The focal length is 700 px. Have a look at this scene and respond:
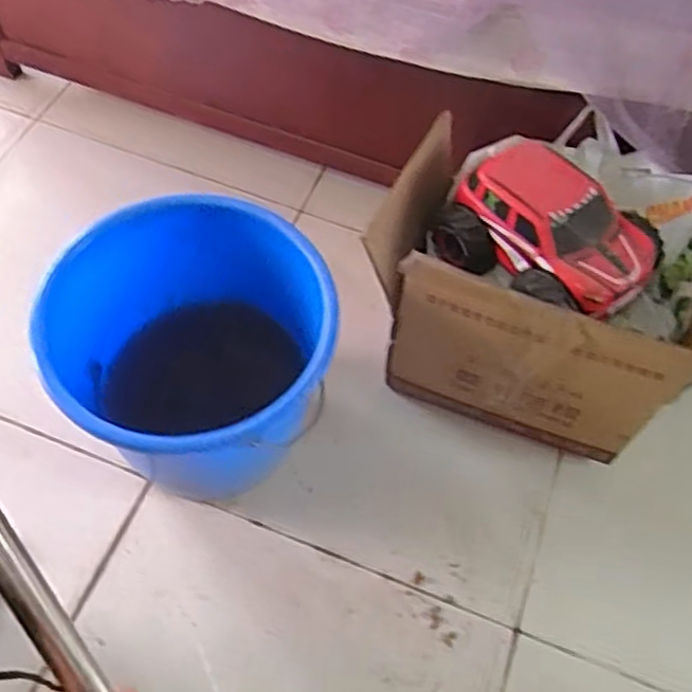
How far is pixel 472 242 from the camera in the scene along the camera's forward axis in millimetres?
981

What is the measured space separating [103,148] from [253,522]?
0.843 meters

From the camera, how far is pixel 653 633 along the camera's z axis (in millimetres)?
1187

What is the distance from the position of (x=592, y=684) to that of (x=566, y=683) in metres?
0.036

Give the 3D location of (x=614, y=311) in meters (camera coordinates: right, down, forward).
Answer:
(0.351, -0.045, 0.918)

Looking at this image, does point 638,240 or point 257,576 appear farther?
point 257,576

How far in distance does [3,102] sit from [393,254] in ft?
3.285

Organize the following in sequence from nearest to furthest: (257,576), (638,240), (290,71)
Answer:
(638,240)
(257,576)
(290,71)

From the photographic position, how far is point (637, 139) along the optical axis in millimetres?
1059

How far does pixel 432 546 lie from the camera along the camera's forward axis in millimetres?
1072

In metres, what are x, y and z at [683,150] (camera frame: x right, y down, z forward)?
(0.499, -0.289, 1.040)

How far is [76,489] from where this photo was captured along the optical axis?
1.072 m

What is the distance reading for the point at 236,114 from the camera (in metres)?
1.370

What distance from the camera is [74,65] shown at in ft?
4.561

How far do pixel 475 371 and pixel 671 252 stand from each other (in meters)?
0.326

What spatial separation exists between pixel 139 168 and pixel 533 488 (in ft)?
3.229

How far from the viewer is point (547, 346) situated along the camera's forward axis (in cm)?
91.6

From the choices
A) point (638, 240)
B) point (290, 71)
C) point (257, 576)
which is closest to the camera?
point (638, 240)

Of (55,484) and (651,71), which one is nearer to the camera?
(651,71)

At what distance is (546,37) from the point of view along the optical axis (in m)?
0.973

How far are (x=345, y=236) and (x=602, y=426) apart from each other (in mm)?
614

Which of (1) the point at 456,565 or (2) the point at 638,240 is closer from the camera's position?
(2) the point at 638,240

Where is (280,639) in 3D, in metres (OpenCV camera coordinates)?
(-0.094, 0.423, 1.010)
